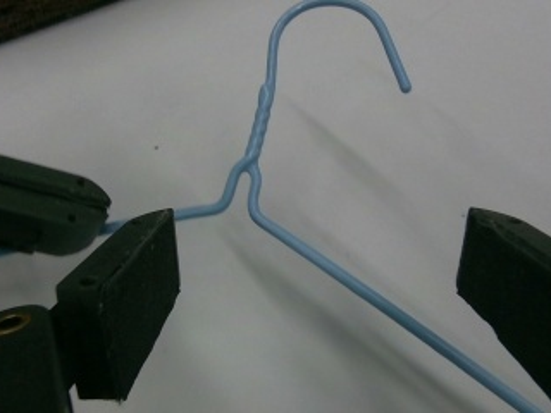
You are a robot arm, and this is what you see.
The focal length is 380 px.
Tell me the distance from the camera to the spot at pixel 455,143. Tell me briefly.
19.7cm or so.
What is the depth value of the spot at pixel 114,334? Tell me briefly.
That's 6.6cm.
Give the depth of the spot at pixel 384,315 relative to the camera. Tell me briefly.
The depth is 15.0cm.
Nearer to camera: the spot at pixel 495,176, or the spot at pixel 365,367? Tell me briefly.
The spot at pixel 365,367, by the look of it.
